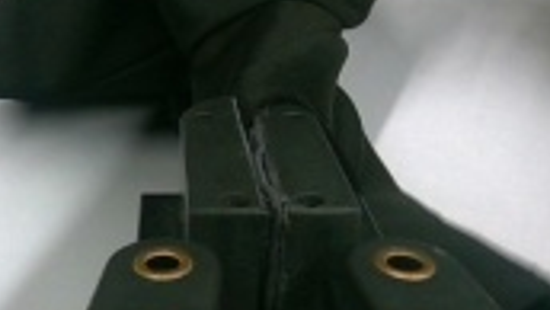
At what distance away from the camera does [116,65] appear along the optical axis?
0.788 feet

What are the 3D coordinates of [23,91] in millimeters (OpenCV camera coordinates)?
(-89, -23, 239)

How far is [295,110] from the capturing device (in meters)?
0.124

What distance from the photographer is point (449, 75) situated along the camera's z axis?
36.2 cm

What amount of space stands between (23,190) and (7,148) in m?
0.021

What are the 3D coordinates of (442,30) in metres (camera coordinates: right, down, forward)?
(0.088, -0.066, 0.388)

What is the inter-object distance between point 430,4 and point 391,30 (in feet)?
0.136

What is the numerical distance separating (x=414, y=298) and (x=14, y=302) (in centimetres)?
17.1

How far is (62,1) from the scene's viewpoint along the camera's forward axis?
0.738 feet

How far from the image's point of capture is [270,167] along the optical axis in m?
0.100

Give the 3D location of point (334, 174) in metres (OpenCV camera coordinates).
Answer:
(0.008, 0.003, 0.097)

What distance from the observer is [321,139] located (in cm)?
10.7

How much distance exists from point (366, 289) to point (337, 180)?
2.2cm

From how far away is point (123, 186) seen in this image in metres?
0.256

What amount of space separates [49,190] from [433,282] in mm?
195

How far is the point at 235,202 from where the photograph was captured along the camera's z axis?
9.0 centimetres

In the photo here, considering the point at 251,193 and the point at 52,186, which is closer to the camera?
the point at 251,193

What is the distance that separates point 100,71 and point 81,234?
0.058m

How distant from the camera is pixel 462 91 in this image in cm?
35.6
